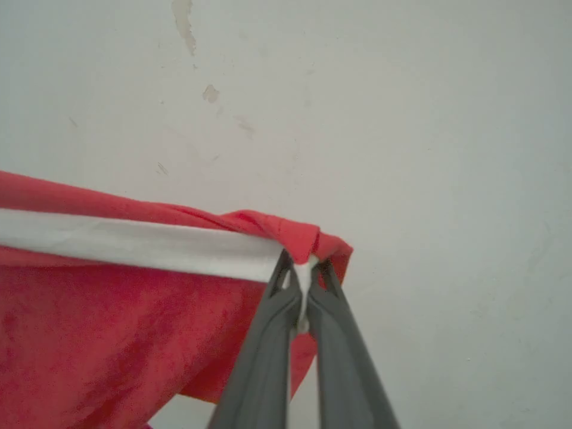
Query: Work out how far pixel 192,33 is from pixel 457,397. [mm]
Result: ~483 mm
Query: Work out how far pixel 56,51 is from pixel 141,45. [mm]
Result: ~121 mm
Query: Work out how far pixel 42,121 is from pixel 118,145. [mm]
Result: ~119 mm
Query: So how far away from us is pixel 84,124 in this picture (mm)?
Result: Looks like 372 mm.
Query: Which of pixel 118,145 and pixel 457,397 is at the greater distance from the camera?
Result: Looks like pixel 118,145.
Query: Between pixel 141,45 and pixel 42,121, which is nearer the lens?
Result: Pixel 141,45.
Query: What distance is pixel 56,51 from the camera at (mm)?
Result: Somewhere near 360 mm.
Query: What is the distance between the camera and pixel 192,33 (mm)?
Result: It's roughly 315 mm from the lens.
